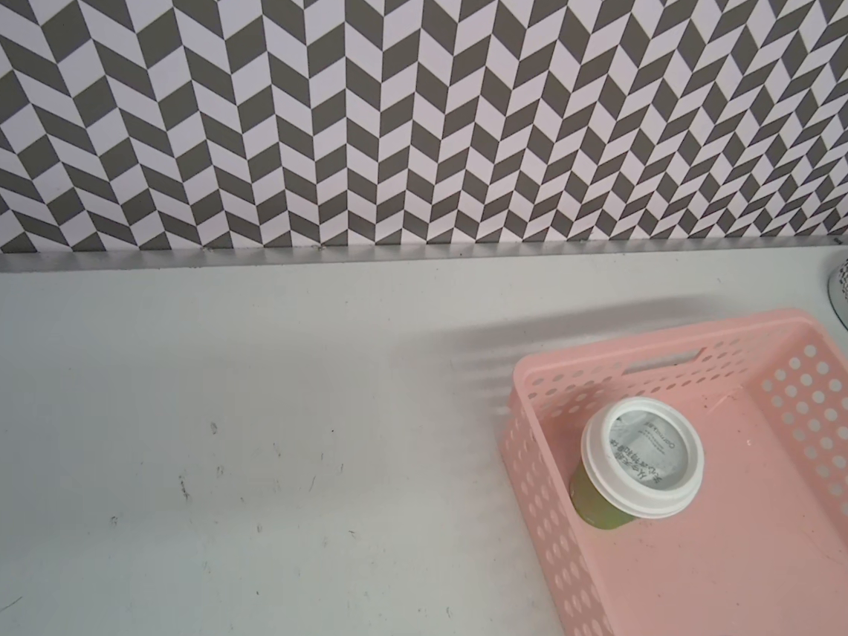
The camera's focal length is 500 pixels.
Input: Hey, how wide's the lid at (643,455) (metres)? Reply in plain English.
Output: The span of the lid at (643,455) from edge to edge is 0.071 m.
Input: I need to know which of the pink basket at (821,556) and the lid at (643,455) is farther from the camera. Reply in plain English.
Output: Of the pink basket at (821,556) and the lid at (643,455), the more remote from the camera is the pink basket.
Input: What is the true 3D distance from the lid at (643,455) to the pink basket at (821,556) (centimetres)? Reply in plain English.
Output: distance from the lid at (643,455) to the pink basket at (821,556) is roughly 18.5 cm
